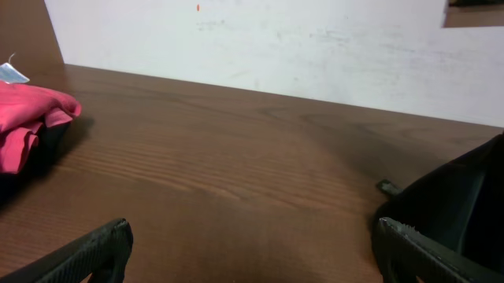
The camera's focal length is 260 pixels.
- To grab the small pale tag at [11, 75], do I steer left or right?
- Left.
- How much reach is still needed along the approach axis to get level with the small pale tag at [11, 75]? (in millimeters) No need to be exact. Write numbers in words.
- Two hundred seventy-nine millimetres.
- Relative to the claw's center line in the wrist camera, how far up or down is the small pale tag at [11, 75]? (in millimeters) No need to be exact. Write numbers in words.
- One millimetre up.
